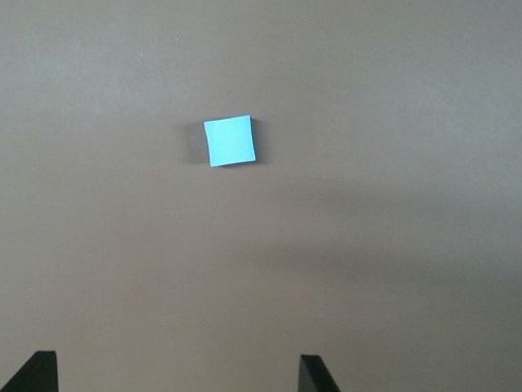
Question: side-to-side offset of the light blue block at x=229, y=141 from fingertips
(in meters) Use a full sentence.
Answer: The side offset from the fingertips to the light blue block at x=229, y=141 works out to 0.043m right.

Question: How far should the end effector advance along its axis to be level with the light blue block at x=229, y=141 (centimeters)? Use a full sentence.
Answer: Along the tool axis, the light blue block at x=229, y=141 sits beyond the tool tip by 39.9cm.

